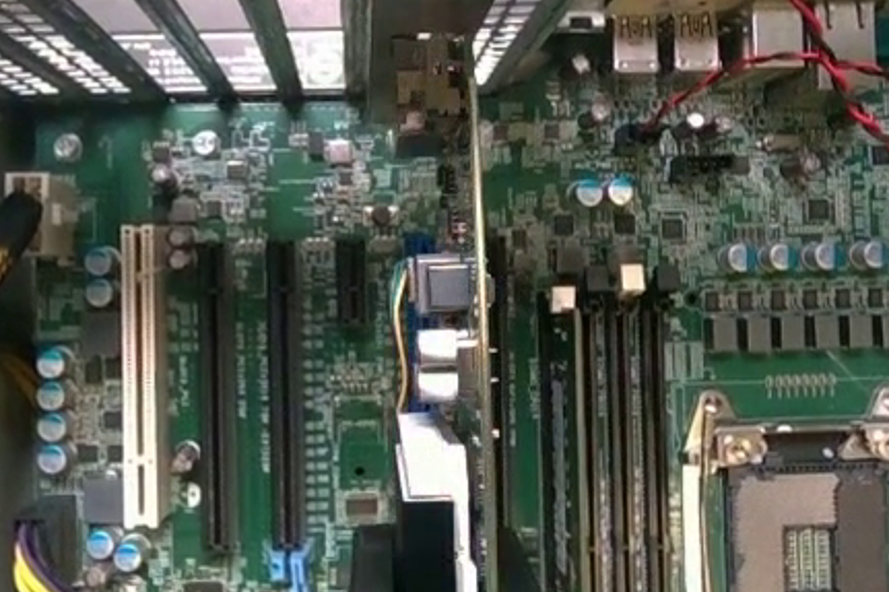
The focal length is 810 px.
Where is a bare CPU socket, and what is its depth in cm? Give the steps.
Location: (811, 541)
Endpoints: (729, 562), (888, 558)
Span in the image = sqrt((888 - 729)^2 + (562 - 558)^2) = 159 px
True span ≈ 4.9 cm
Depth = focal length * true span / span in the image = 810 * 4.9 / 159 = 25.0 cm
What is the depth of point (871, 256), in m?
0.240
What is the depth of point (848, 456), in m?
0.244
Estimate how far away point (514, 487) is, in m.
0.242
